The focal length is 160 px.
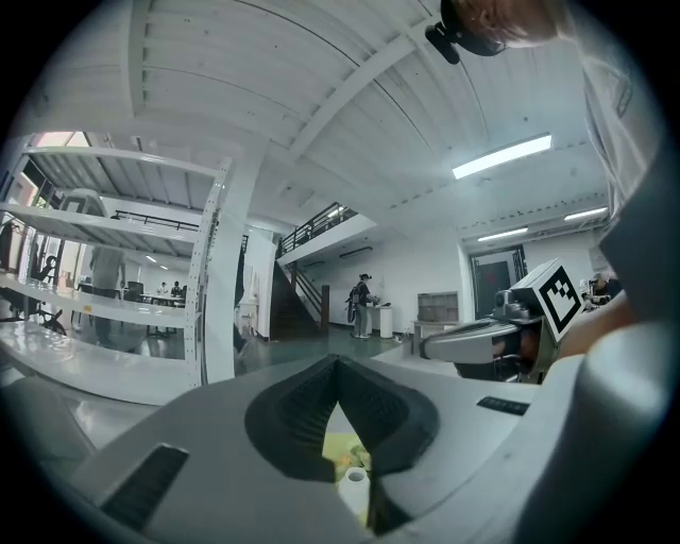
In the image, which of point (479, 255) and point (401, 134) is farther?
point (479, 255)

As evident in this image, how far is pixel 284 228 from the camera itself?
750.6 cm

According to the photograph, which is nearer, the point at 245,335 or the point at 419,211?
the point at 419,211

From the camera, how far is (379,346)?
2.879 m

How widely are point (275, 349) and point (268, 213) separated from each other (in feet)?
20.217

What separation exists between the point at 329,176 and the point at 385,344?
10.310 ft

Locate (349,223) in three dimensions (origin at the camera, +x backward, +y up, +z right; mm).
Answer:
(-3673, 1119, 201)

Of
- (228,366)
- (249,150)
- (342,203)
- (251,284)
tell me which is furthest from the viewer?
(251,284)

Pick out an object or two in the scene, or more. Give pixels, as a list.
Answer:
- vase (352,481)

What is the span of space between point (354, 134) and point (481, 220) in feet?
11.087

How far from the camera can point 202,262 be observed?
101.7cm

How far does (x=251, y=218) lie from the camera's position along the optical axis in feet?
22.428

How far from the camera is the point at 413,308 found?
3433 millimetres

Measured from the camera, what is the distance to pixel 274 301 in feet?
11.404

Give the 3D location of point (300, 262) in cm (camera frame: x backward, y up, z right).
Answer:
(-584.2, 30.3, -149.8)

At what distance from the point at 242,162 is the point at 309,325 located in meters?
3.684

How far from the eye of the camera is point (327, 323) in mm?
3858

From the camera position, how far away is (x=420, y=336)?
3.172 m
